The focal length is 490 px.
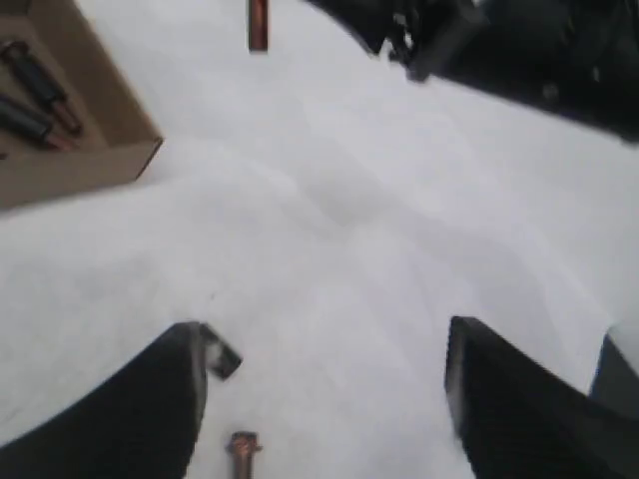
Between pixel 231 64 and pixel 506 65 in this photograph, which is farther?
pixel 231 64

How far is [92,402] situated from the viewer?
0.08 meters

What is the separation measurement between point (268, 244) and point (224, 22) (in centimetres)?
31.0

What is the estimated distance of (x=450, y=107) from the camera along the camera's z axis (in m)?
0.62

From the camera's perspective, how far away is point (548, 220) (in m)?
0.60

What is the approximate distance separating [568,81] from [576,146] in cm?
39.3

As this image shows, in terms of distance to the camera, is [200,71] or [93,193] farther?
[200,71]

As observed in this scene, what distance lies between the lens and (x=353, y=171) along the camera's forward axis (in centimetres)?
58.2

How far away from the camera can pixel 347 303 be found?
453 mm

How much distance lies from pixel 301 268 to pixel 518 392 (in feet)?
1.20

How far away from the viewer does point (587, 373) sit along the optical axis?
60.3cm

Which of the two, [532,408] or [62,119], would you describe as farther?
[62,119]

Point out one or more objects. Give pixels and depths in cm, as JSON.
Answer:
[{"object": "loose bolt", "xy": [244, 446], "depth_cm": 31.0}]

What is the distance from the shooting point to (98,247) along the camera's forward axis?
0.34 m

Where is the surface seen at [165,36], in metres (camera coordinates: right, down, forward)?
(-0.161, -0.189, 0.517)

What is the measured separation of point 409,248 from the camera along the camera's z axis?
0.56m

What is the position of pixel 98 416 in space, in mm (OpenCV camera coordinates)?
(-34, 31, 77)

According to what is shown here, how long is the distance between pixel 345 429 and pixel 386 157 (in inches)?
14.48
